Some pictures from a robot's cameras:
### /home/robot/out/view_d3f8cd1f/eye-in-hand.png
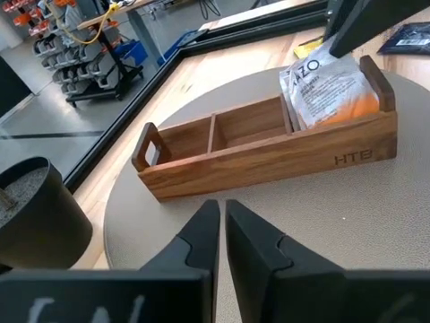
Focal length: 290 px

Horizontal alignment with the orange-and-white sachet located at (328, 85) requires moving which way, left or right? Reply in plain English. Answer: Should be right.
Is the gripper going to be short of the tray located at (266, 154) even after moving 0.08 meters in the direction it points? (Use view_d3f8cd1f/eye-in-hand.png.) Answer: Yes.
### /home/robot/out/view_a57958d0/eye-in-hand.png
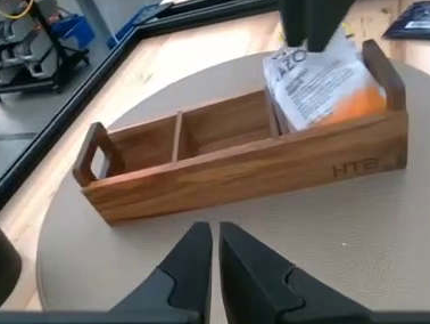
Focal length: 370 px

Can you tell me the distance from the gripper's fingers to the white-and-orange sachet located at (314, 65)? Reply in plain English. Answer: 0.183 meters away.
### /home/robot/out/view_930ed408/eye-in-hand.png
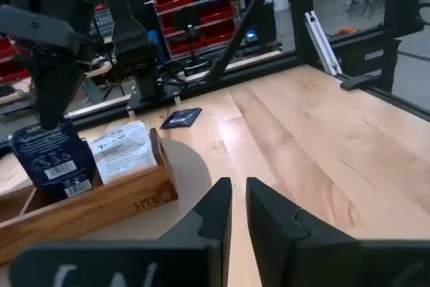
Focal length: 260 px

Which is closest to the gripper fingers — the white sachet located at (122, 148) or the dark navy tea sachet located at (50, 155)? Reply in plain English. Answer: The nearer one: the white sachet.
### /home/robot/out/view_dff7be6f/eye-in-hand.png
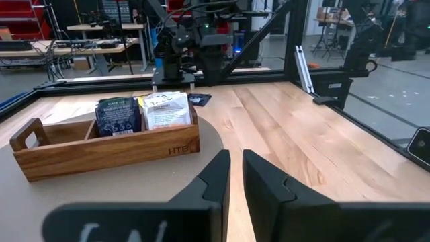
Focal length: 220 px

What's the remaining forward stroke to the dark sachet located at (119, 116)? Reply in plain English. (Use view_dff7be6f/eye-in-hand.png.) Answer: About 0.230 meters, forward only.
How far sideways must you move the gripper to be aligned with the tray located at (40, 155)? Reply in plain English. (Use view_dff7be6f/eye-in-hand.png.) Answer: Just about 0.241 meters left.
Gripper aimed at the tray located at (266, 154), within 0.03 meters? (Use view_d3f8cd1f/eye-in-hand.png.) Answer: No.
